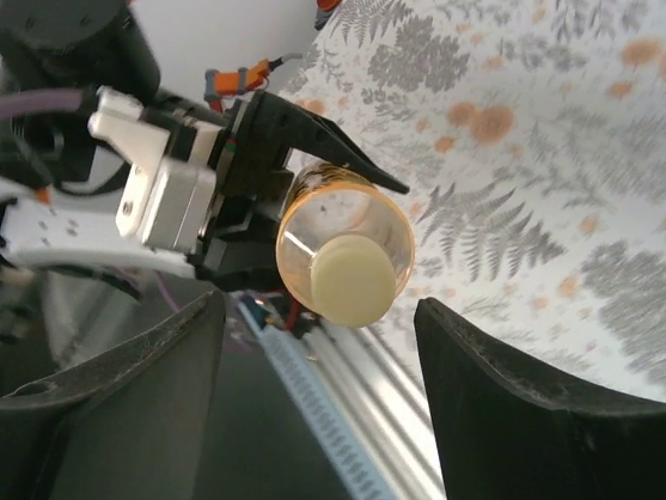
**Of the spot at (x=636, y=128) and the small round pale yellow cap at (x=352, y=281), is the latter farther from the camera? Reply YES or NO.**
NO

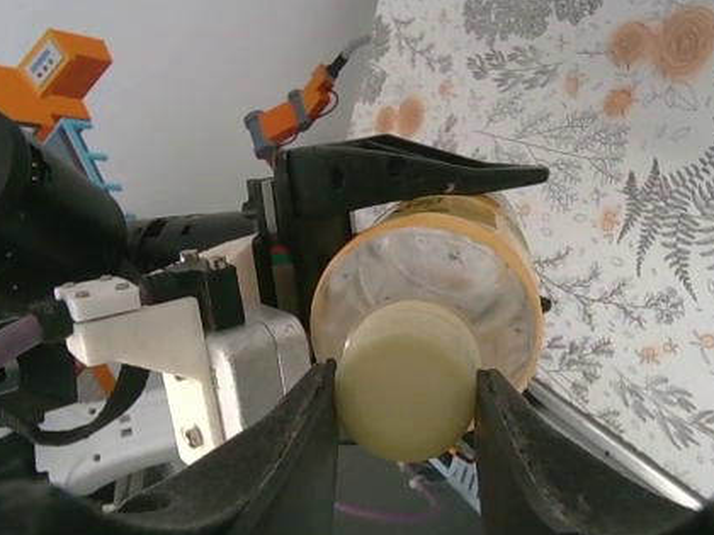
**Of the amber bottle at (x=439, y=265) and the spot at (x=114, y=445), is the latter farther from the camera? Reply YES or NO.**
YES

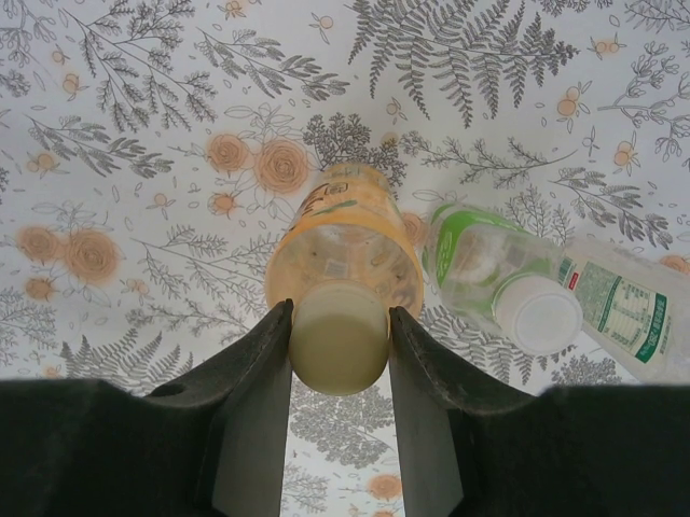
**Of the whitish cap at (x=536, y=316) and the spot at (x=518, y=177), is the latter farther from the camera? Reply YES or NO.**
YES

